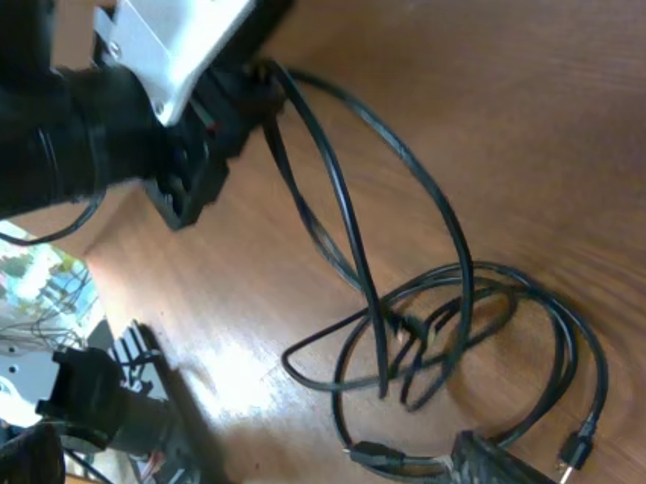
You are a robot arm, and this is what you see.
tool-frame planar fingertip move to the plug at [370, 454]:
8.7 cm to the right and 22.4 cm down
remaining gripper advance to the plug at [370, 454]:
22.5 cm
